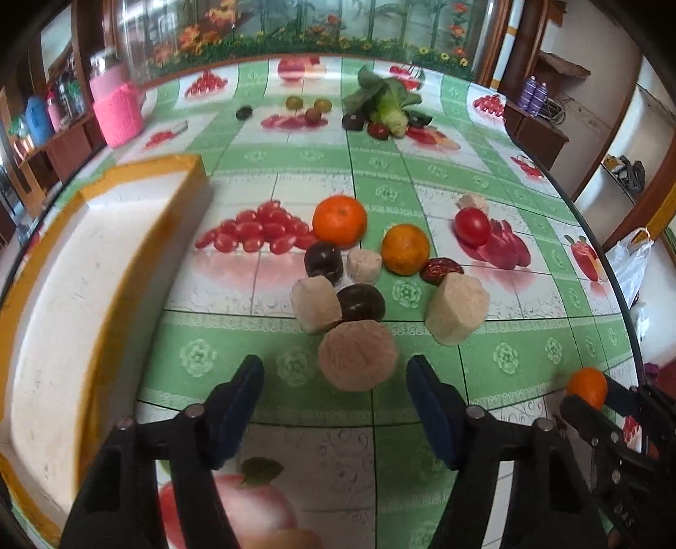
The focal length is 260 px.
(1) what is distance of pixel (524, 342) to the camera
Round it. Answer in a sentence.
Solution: The depth at pixel (524, 342) is 15 cm.
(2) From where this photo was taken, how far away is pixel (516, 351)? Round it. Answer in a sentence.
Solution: From where the picture was taken, pixel (516, 351) is about 14 cm away.
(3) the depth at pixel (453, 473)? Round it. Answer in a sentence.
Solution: The camera's distance to pixel (453, 473) comes out to 10 cm.
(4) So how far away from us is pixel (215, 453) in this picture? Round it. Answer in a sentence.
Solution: From the viewpoint of this photo, pixel (215, 453) is 6 cm away.
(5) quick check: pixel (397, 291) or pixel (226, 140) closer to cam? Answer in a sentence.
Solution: Of the two, pixel (397, 291) and pixel (226, 140), the one nearest the camera is pixel (397, 291).
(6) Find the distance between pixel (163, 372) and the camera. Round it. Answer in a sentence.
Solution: Pixel (163, 372) appears at a camera distance of 12 cm.
